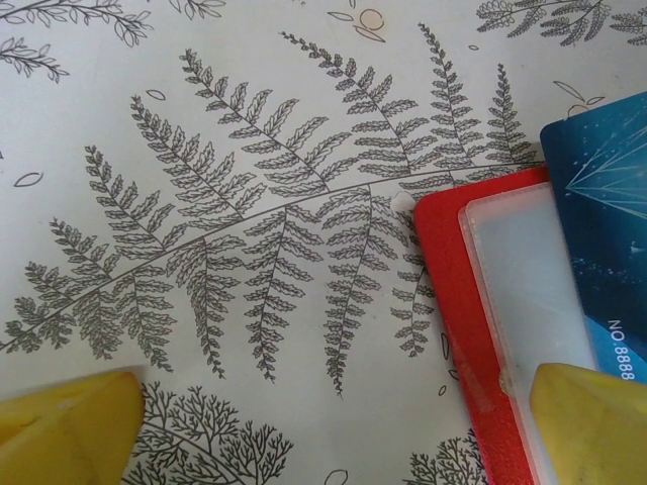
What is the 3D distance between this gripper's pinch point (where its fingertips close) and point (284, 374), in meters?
0.015

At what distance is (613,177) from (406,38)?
0.231ft

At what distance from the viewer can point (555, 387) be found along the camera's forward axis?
8.4 centimetres

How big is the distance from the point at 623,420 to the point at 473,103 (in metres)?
0.092

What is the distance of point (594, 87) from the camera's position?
12.8cm

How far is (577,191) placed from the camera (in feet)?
0.339

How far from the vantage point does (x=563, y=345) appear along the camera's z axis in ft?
0.349

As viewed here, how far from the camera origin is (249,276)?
10.4 cm

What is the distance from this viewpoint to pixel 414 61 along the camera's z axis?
0.121 metres

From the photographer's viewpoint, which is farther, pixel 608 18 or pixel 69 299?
pixel 608 18

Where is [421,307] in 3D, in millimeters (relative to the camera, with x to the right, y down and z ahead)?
(26, 18, 109)

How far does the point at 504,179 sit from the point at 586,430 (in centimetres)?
6.4

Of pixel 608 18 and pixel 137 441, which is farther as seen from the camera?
pixel 608 18

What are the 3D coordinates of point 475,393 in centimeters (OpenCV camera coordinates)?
(3.9, 4.0, 10.3)

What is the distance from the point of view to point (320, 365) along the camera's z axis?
0.338ft

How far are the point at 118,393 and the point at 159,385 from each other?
0.039ft

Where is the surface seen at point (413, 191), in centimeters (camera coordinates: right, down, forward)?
(2.5, -1.5, 11.4)

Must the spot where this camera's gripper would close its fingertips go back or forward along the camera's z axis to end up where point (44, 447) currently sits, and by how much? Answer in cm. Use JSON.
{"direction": "back", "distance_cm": 2.9}

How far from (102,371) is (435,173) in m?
0.103

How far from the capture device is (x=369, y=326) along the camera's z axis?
0.106 metres

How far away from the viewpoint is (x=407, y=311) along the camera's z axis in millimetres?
108

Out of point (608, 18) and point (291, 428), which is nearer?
point (291, 428)

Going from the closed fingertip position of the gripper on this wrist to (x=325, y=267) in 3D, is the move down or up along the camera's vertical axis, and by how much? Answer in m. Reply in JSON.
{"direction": "up", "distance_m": 0.028}

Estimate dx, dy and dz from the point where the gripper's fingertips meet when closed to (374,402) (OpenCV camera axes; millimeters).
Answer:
(11, 8, 10)

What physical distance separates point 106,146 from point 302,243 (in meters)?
0.058
